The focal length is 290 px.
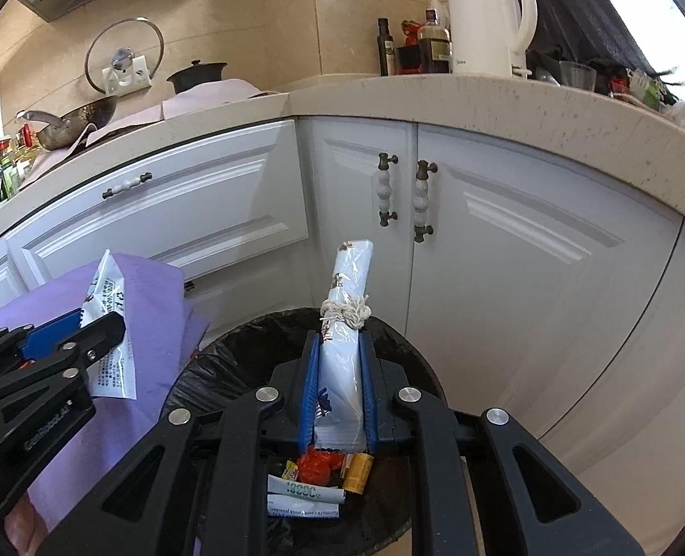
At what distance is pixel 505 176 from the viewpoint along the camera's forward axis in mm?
254

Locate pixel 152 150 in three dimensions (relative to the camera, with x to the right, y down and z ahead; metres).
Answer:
(-0.406, -0.269, 0.464)

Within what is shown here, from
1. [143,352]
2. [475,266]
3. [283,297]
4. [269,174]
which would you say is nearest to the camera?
[143,352]

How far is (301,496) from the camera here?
23.0 centimetres

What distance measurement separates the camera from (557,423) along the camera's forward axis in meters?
0.272

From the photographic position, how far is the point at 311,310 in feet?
1.064

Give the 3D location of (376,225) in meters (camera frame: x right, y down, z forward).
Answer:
(0.063, -0.095, 0.514)

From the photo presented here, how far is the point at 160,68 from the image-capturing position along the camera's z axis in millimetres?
707

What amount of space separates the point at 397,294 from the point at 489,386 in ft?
0.812

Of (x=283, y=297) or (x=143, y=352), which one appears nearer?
(x=143, y=352)

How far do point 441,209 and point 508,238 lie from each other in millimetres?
107

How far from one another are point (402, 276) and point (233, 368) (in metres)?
0.327

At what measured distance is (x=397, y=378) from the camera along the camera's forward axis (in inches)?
3.49

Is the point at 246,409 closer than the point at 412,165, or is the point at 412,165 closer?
the point at 246,409

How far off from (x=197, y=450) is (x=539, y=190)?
0.317m

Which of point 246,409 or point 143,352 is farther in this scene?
point 143,352

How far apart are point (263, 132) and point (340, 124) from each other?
186mm

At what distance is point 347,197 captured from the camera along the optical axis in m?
0.568

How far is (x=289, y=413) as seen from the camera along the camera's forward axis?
72mm

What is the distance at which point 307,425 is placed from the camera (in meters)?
0.071

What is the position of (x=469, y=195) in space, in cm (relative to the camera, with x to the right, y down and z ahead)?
(15.5, -10.0, 31.3)

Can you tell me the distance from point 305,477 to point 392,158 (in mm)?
430

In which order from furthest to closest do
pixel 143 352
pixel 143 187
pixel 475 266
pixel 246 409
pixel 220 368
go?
pixel 143 187
pixel 475 266
pixel 220 368
pixel 143 352
pixel 246 409
